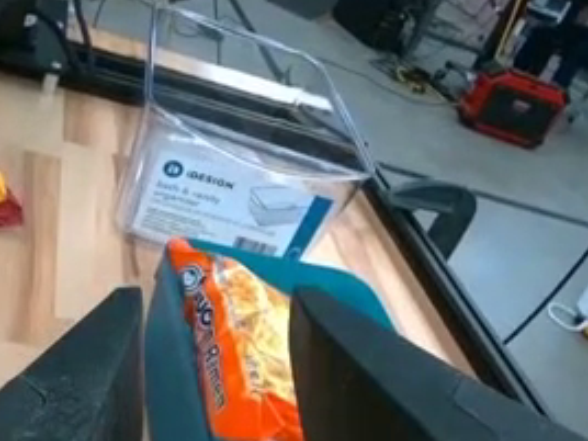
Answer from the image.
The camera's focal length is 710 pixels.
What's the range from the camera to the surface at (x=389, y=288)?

Around 57 centimetres.

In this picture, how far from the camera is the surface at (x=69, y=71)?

Around 61 centimetres.

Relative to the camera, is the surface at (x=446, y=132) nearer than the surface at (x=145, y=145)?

Nope.

